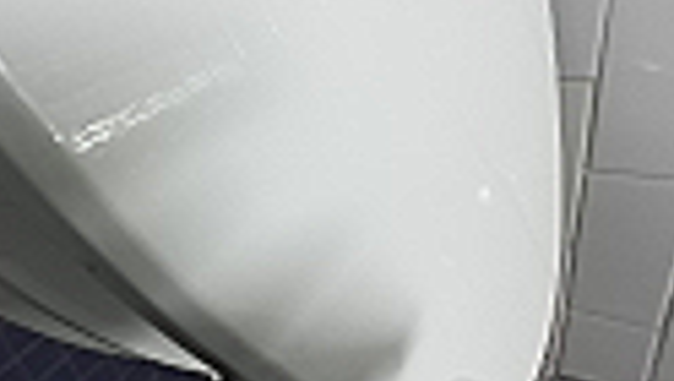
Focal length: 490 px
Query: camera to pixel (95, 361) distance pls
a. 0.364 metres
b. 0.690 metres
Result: b.
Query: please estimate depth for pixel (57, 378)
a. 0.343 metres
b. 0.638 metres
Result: b.
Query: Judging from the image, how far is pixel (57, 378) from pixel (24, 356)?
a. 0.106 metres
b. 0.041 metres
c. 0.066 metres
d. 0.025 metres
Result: c.
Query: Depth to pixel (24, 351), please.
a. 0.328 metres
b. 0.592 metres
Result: b.
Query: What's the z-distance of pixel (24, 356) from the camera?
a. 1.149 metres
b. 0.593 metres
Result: b.
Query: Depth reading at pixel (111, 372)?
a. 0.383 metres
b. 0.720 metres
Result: b.
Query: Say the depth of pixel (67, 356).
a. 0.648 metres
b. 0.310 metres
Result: a.
